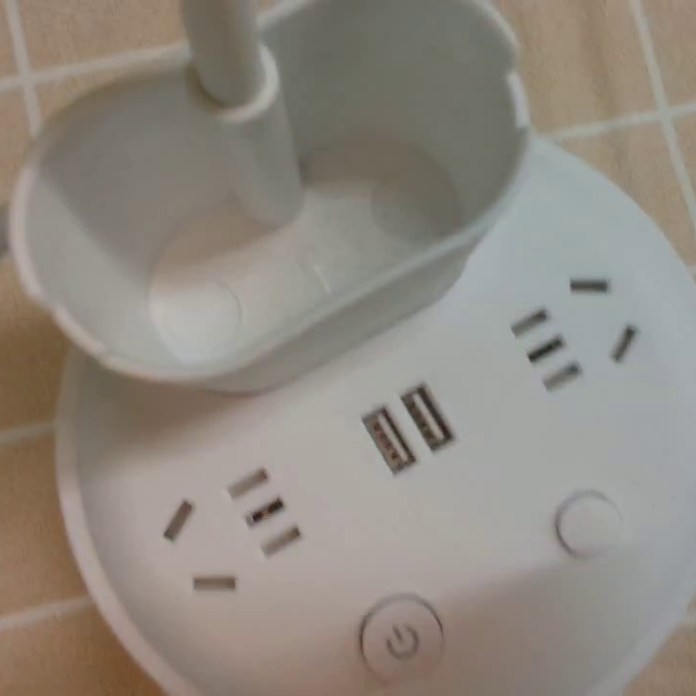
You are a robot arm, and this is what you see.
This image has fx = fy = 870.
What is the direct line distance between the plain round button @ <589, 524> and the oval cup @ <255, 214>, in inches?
3 inches.
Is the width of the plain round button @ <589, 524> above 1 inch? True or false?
False.
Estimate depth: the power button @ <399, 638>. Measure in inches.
6 inches.
